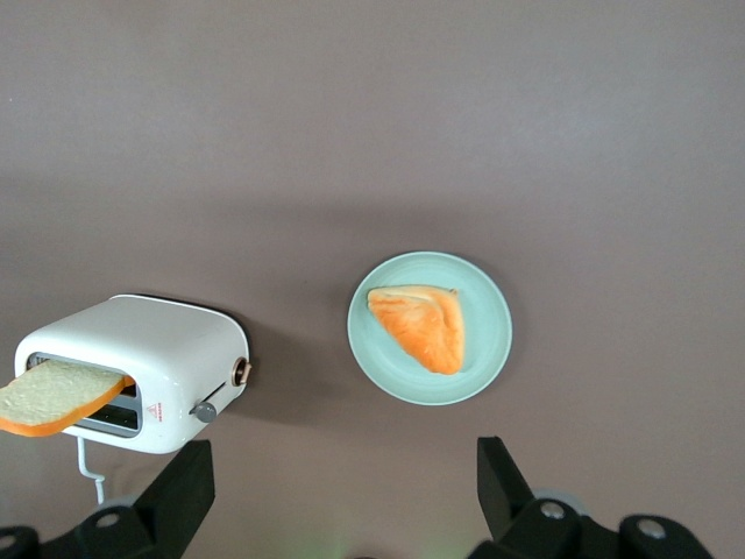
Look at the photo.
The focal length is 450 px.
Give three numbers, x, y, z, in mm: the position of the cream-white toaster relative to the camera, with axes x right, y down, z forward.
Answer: (-253, 94, 477)
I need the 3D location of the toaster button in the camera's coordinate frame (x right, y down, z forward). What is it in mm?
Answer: (-192, 147, 495)
